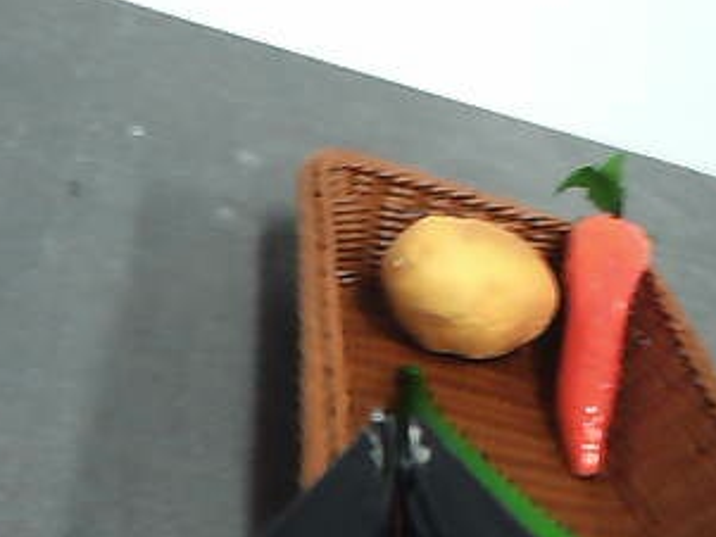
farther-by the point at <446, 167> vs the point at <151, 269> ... 22.6 cm
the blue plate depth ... no blue plate in this image
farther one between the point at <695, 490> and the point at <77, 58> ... the point at <77, 58>
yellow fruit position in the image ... <472, 288>
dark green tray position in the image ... not visible
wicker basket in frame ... yes
